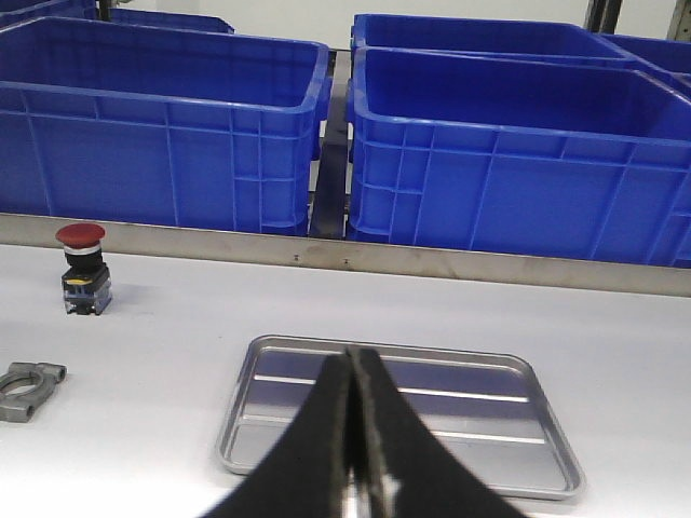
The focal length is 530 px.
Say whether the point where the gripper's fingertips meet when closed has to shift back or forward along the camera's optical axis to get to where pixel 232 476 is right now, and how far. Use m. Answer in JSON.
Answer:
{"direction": "forward", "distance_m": 0.217}

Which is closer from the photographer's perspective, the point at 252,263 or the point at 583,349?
the point at 583,349

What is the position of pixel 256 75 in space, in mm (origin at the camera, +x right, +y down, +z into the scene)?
(-130, -259, 806)

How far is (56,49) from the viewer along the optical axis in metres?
0.79

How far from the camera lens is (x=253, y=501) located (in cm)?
6.5

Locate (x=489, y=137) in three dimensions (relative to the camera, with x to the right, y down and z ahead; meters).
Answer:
(0.146, -0.108, 0.527)

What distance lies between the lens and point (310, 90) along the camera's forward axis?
0.58 meters

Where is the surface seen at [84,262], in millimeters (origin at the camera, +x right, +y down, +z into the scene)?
(-224, 14, 465)

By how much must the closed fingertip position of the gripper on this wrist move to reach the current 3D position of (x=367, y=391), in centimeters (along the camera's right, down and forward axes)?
(0.1, -0.7, -2.3)

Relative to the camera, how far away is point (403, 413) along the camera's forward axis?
0.09 metres

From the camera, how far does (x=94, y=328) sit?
0.47 meters

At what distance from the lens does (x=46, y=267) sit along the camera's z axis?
0.56 m

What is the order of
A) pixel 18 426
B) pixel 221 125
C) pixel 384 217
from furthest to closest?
pixel 384 217 > pixel 221 125 > pixel 18 426

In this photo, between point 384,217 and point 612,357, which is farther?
point 384,217

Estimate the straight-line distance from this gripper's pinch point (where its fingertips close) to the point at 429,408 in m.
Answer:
0.30

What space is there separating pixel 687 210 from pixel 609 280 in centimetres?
10.4

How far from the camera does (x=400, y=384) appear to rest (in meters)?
0.42

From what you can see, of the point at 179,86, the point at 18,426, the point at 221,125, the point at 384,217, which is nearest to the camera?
the point at 18,426

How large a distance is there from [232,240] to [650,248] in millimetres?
460

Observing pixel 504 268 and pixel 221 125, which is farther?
pixel 504 268

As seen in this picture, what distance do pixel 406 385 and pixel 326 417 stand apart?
352 mm

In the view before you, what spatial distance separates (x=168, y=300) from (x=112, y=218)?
0.15 meters

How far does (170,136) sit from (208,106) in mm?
55

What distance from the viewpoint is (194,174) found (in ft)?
1.86

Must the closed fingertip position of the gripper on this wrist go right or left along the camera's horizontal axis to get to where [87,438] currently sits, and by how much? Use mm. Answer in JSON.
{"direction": "left", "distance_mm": 170}

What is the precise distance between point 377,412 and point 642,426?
404mm

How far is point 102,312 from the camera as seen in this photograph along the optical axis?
488 millimetres
